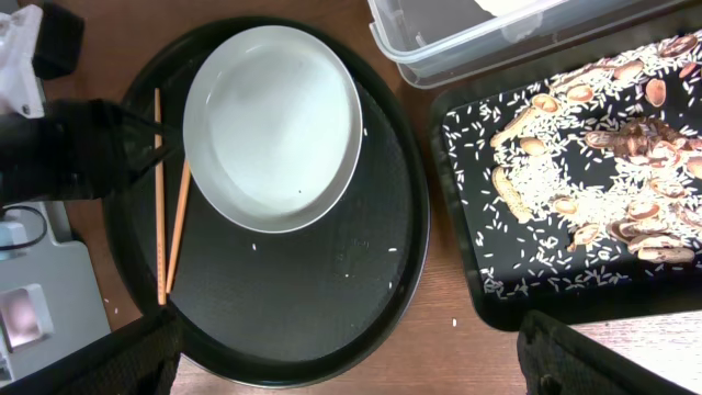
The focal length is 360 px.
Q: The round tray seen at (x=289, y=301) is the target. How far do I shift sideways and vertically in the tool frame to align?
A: Left by 0.061m and down by 0.174m
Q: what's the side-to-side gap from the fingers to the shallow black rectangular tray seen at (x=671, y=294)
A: Right by 0.226m
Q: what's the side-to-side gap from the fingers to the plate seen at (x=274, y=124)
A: Left by 0.073m
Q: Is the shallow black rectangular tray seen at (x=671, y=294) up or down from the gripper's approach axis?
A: Down
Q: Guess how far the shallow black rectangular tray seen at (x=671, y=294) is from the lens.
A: ~0.248m
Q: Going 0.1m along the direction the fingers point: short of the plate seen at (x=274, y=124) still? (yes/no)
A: Yes
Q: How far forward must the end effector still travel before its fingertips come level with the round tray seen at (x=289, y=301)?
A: ~0.212m
